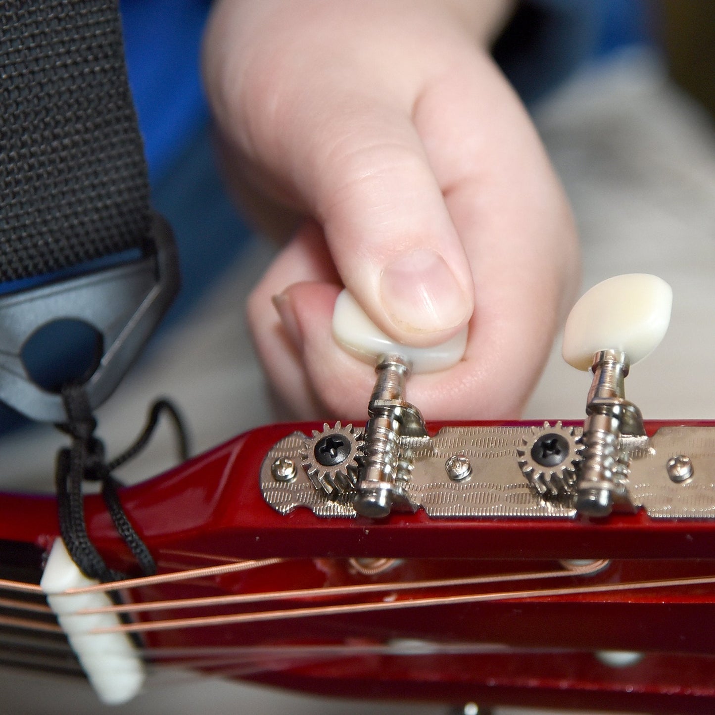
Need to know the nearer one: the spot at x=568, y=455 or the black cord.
The spot at x=568, y=455.

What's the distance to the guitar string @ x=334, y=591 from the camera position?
21.7 cm.

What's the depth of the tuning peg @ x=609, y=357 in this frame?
19.6 cm.

